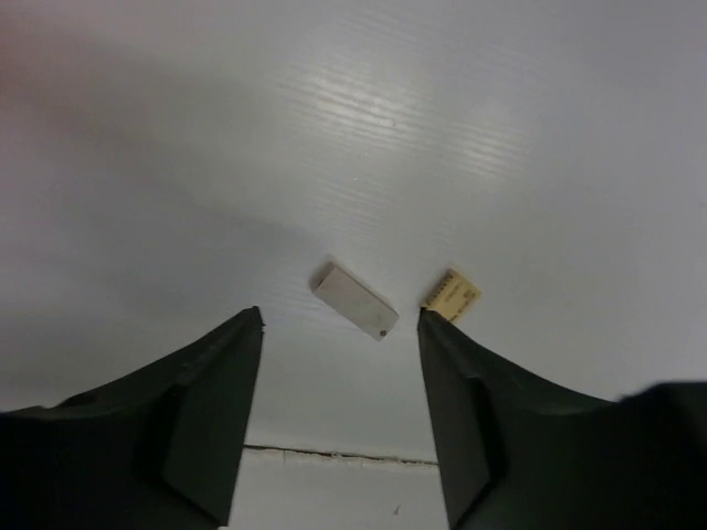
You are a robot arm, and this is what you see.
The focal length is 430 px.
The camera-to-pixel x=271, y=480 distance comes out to 293 millimetres.
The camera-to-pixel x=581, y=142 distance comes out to 266 millimetres.
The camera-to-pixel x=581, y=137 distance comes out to 265 millimetres.
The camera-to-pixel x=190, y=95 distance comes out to 212 millimetres.
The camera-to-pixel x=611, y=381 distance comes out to 337 millimetres.
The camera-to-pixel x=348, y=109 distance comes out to 231 millimetres.
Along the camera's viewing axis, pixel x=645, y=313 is 322 millimetres out.
